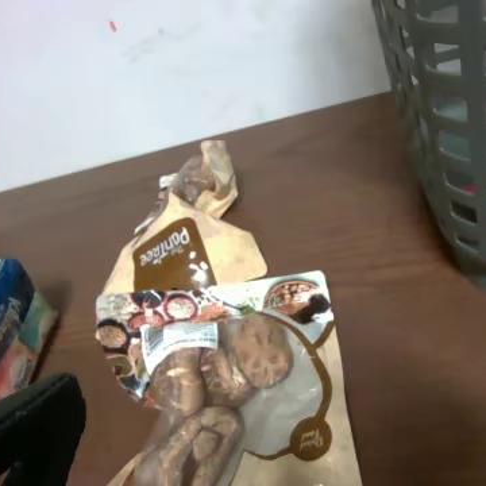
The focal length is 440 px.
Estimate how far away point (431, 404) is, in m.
0.25
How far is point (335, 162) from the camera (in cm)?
48.6
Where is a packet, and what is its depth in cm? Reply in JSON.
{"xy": [231, 362], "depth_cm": 25.8}
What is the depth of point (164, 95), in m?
0.59
